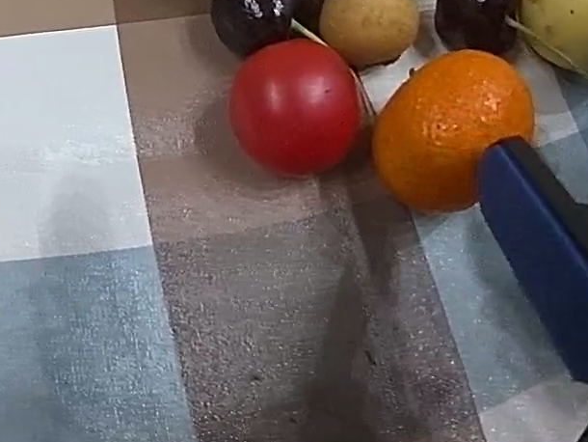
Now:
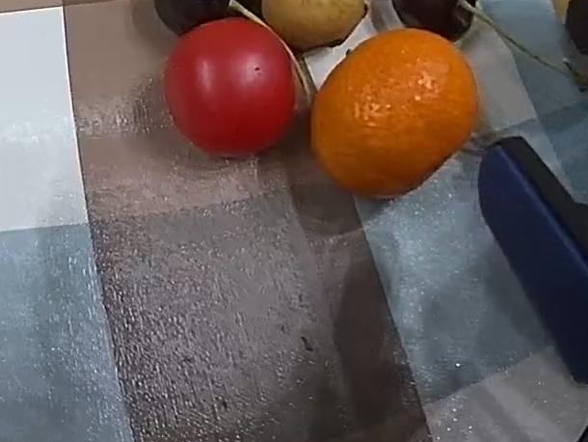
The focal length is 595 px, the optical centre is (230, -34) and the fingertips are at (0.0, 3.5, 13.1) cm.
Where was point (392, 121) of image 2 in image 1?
[458, 140]
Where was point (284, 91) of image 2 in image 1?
[349, 111]
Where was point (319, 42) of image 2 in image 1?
[375, 61]
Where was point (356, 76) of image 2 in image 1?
[423, 96]
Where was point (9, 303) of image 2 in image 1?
[72, 327]
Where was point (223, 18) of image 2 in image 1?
[287, 40]
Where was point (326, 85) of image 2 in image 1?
[390, 104]
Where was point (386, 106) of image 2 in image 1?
[453, 126]
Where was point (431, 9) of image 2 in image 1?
[481, 29]
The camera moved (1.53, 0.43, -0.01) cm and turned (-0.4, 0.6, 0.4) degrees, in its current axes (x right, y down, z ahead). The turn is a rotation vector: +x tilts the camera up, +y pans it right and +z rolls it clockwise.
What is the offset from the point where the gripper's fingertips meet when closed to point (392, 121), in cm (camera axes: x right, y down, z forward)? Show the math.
Match in image 1: (458, 140)
Lens distortion: too large to triangulate
Depth by eye ~ 12.5 cm
Right of the camera ~ 3.6 cm
Down from the camera ~ 3.4 cm
From the fingertips = (right, down, depth) - fingertips = (3.6, 3.4, 12.5) - (0.0, 3.5, 13.1) = (3.6, -0.1, -0.6) cm
Would closing now pinch that exact spot? maybe
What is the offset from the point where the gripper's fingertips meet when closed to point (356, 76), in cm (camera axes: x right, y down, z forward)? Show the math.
Match in image 1: (423, 96)
Lens distortion: too large to triangulate
Depth by eye ~ 13.2 cm
Right of the camera = (x - centre x) * depth / focal length = (356 - 230) * 13.2 / 595 = 2.8 cm
Down from the camera = (y - centre y) * depth / focal length = (76 - (-34)) * 13.2 / 595 = 2.4 cm
From the fingertips = (right, down, depth) - fingertips = (2.8, 2.4, 13.2) - (0.0, 3.5, 13.1) = (2.8, -1.1, 0.1) cm
Would closing now pinch that exact spot? maybe
